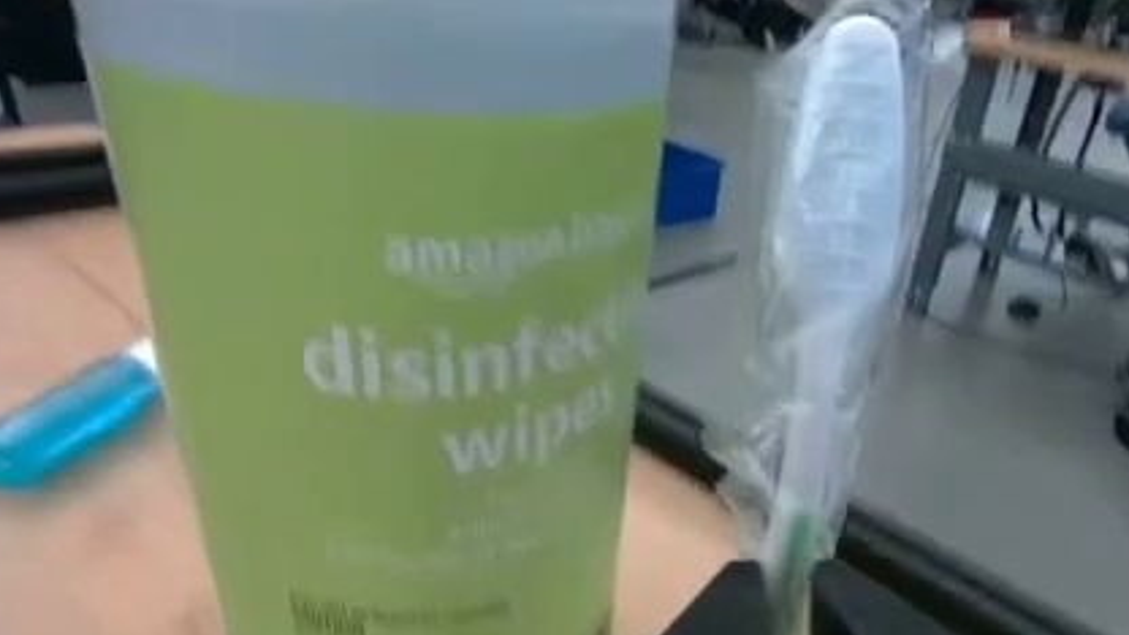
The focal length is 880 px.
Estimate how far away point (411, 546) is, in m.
0.177
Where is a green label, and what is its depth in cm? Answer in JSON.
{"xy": [397, 253], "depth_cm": 14.3}
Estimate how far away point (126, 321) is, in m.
0.431
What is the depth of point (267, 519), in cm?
17.6
